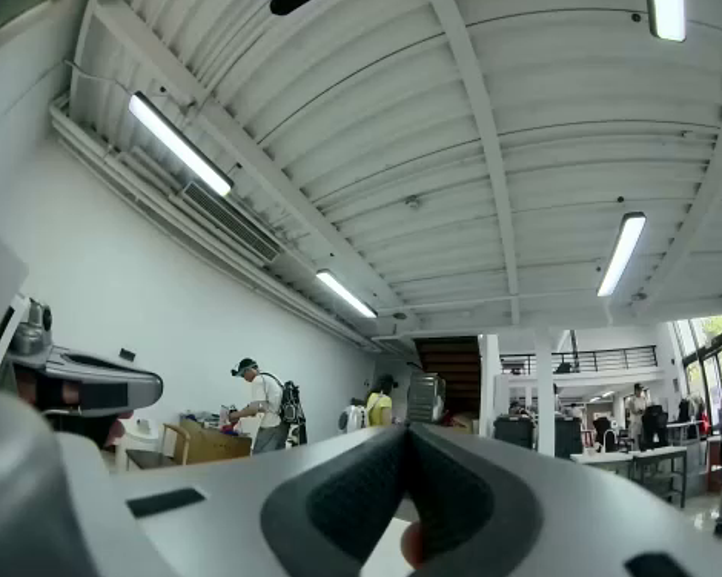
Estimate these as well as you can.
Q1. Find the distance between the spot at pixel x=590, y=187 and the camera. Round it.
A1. 4 feet from the camera.

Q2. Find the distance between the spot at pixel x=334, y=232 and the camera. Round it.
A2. That's 8 feet.

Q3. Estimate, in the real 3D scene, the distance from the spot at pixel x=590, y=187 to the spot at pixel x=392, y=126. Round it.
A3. Close to 5 feet.

